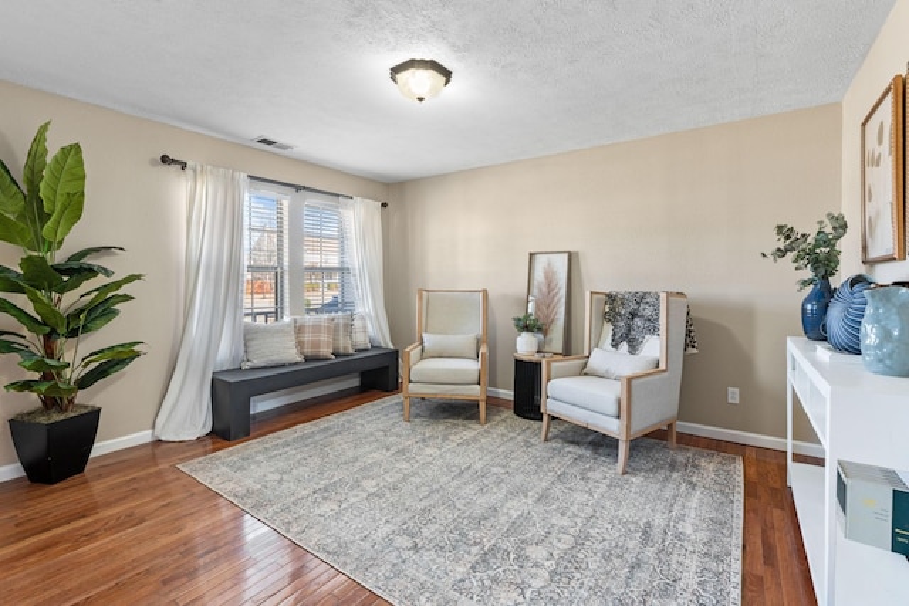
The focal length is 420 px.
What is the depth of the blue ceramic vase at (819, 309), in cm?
210.9
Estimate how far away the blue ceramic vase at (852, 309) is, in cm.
166.2
